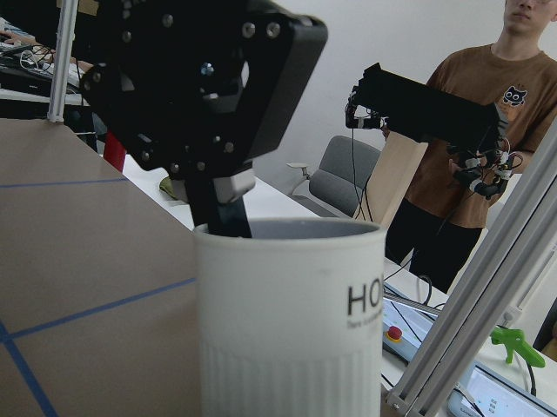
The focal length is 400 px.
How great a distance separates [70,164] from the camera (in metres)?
0.986

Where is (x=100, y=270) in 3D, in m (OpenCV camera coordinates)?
(-0.297, 0.106, 0.668)

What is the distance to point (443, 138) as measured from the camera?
1.103 m

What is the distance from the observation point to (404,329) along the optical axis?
926 mm

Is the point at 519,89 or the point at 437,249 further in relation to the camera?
the point at 437,249

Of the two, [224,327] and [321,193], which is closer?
[224,327]

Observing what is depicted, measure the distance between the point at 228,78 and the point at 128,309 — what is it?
0.500m

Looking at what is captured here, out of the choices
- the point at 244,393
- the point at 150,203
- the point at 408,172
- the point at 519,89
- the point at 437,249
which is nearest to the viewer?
the point at 244,393

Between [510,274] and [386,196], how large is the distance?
77.2 centimetres

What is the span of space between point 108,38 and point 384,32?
102.00 inches

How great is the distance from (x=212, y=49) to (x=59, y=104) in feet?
3.785

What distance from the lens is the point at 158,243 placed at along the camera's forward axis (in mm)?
797

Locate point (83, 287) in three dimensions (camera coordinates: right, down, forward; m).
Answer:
(-0.300, 0.124, 0.617)

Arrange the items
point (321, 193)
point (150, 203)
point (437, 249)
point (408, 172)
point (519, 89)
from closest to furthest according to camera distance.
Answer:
point (150, 203) < point (408, 172) < point (519, 89) < point (437, 249) < point (321, 193)

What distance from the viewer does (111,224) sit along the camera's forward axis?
2.639 ft

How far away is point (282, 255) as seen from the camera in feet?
0.643

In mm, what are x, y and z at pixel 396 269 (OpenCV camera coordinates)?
(373, 200, 1283)

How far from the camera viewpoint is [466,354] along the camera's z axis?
518mm

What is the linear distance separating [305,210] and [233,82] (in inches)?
50.71

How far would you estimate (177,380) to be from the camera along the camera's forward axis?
0.520m

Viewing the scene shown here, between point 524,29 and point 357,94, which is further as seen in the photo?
point 524,29

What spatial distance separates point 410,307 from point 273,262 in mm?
916

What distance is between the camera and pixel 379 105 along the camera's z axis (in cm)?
121.0
